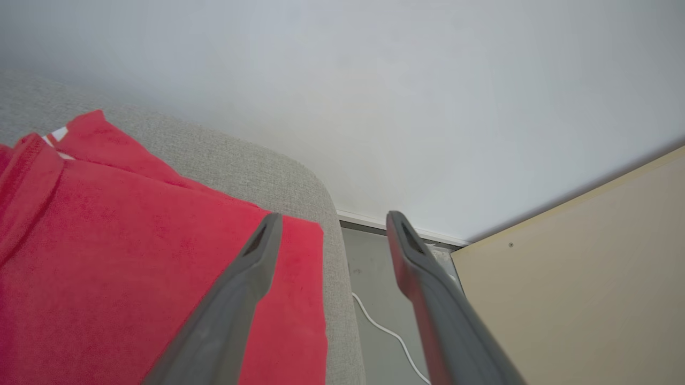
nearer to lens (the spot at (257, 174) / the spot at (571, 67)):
The spot at (257, 174)
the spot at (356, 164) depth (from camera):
48.0 centimeters
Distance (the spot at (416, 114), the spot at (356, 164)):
13.2 centimeters
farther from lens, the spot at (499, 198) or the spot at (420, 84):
The spot at (499, 198)
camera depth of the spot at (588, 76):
38.2 centimeters
